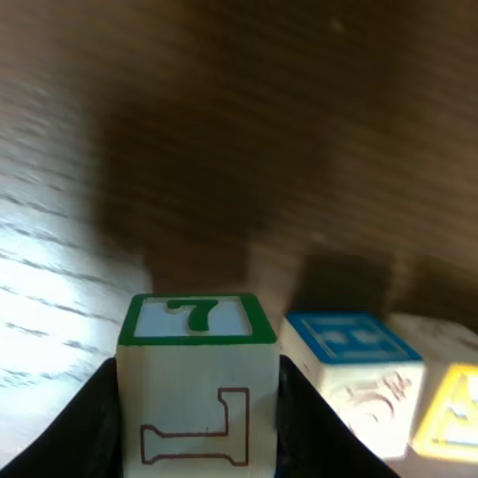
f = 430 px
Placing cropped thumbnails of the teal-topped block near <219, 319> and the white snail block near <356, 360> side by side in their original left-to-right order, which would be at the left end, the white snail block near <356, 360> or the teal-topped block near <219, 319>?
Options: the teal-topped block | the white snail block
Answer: the teal-topped block
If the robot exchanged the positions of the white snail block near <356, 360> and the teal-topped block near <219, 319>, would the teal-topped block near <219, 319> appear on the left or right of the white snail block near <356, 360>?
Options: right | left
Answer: right
